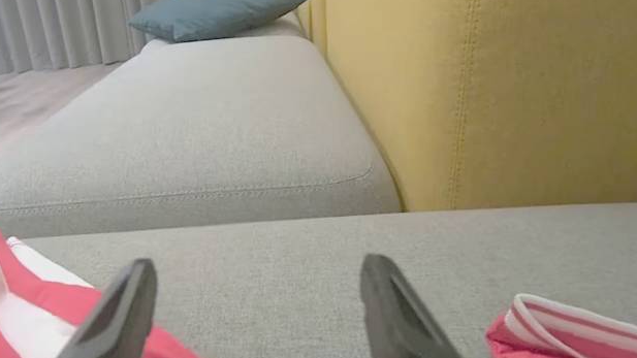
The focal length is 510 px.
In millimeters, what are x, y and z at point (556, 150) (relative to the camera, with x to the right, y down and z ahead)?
(220, -25, 511)

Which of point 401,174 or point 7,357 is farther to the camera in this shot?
point 401,174

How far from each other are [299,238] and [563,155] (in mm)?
284

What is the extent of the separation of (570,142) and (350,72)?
54.4cm

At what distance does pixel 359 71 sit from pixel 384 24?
0.586 feet

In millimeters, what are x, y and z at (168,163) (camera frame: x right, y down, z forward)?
(-179, -19, 598)

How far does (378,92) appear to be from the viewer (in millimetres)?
757

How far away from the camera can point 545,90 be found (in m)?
0.490

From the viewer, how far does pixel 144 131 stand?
2.192 ft

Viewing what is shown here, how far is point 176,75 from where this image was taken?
101.0 cm

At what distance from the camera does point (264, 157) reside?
605mm

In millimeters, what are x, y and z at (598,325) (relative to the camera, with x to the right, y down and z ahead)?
(108, 57, 207)

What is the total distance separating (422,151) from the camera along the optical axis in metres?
0.576

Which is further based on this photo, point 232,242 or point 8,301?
point 232,242

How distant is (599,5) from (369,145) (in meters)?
0.288

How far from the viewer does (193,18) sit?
61.78 inches

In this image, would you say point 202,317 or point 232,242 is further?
point 232,242

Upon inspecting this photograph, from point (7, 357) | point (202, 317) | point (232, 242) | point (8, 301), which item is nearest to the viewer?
point (7, 357)

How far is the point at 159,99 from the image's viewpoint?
821 mm

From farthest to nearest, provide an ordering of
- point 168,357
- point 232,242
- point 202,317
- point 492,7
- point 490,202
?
point 490,202 > point 492,7 > point 232,242 > point 202,317 > point 168,357

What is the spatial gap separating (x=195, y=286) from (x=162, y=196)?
0.281m

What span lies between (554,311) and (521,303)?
0.041 feet

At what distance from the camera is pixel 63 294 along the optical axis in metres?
0.239
